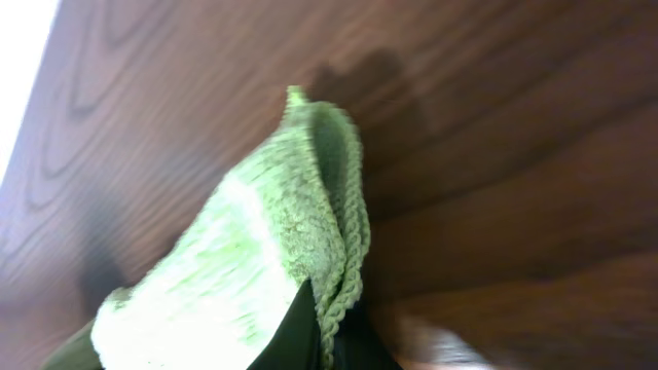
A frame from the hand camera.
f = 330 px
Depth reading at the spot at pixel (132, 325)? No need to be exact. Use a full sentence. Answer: The spot at pixel (132, 325) lies at roughly 168 millimeters from the camera.
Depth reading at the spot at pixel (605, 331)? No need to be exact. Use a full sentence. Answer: The spot at pixel (605, 331) lies at roughly 72 millimeters from the camera.
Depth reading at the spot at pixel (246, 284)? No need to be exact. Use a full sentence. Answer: The spot at pixel (246, 284) lies at roughly 125 millimeters from the camera.
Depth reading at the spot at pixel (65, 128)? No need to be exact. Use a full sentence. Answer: The spot at pixel (65, 128) lies at roughly 299 millimeters from the camera.
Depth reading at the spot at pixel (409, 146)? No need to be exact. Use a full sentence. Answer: The spot at pixel (409, 146) lies at roughly 98 millimeters from the camera.
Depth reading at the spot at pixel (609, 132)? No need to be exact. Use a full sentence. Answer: The spot at pixel (609, 132) lies at roughly 70 millimeters from the camera.
